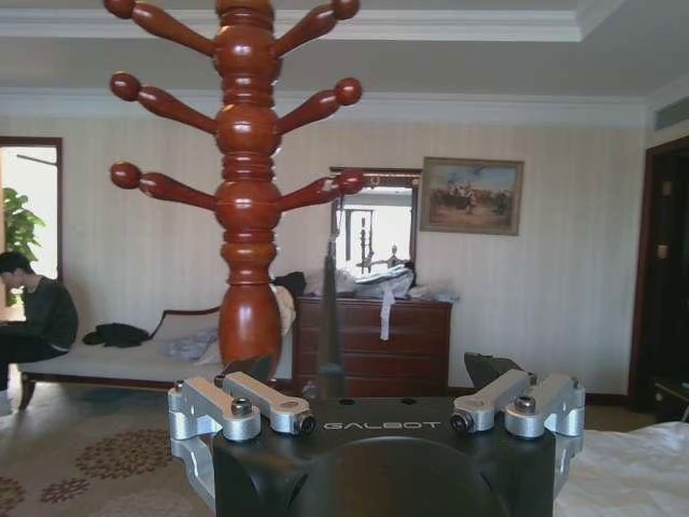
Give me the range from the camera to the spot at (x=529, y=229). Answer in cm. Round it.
353 cm

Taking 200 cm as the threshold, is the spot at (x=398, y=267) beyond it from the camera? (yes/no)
yes

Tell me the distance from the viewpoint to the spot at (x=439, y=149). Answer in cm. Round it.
353 cm

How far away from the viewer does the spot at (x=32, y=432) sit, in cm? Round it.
272 cm

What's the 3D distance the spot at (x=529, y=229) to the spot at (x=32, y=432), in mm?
3900 mm

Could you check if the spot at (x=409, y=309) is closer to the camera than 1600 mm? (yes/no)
no

